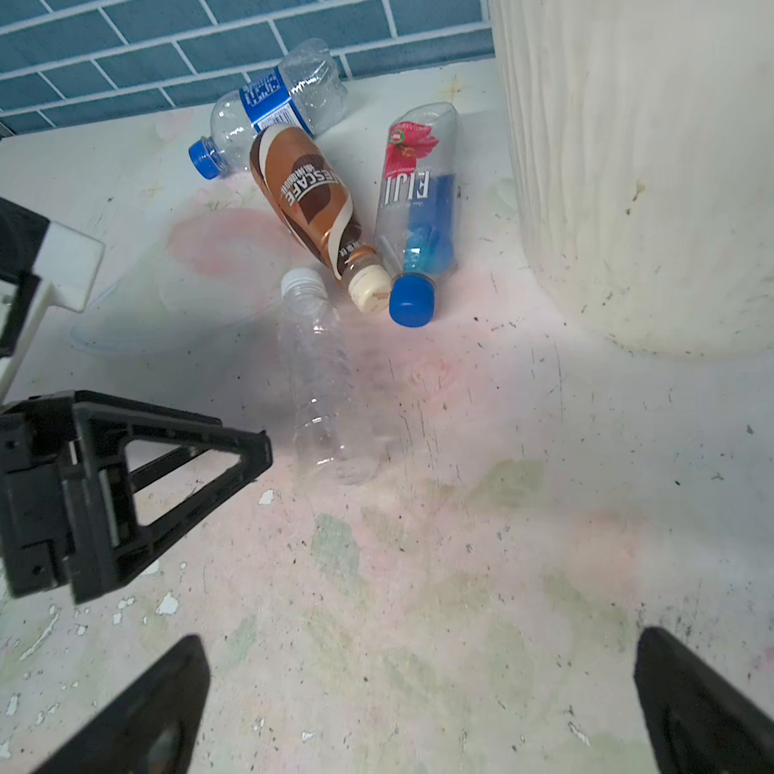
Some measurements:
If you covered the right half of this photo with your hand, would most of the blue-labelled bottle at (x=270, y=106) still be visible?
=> Yes
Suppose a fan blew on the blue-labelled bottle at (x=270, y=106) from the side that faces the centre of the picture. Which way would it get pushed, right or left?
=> Left
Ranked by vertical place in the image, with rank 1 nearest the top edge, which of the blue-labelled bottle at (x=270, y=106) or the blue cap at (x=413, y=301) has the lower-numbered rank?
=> The blue-labelled bottle
